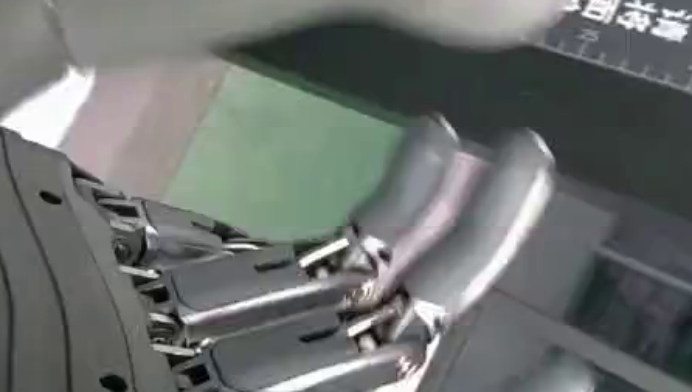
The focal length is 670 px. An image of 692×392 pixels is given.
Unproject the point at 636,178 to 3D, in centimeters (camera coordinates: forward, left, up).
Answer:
(26.5, -11.9, 0.7)

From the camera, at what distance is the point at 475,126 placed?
308mm

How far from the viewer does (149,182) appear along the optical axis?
44.4cm

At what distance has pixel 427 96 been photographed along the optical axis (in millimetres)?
326

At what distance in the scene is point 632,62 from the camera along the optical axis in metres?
0.28

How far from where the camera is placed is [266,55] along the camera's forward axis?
39.1 cm

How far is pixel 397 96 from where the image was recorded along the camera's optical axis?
0.34 metres

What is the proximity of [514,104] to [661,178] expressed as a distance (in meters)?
0.07

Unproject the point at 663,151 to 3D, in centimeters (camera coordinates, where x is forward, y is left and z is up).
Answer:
(26.2, -12.9, 1.8)

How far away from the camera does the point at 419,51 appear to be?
33.5 cm

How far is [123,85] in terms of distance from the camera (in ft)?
1.34

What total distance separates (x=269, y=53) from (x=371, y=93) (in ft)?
0.26

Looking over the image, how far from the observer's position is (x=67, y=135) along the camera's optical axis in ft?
1.29

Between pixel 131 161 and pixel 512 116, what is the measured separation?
0.25 metres

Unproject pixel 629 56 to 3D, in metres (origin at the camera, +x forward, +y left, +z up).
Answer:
(0.278, -0.123, 0.060)
